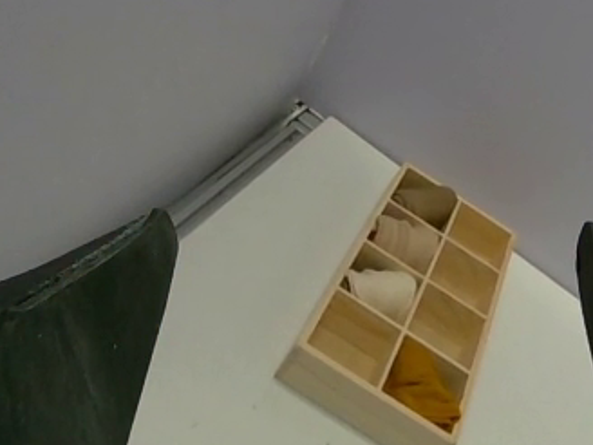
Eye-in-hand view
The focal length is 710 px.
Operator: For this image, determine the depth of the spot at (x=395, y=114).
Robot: I'd say 85.3 centimetres.
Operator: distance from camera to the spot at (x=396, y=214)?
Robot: It's roughly 76.2 centimetres from the lens.
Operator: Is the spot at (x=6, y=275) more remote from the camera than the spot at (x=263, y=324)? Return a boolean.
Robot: False
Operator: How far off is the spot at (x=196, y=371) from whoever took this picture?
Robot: It's roughly 62.2 centimetres from the lens.
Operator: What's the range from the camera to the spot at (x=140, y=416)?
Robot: 58.1 centimetres.
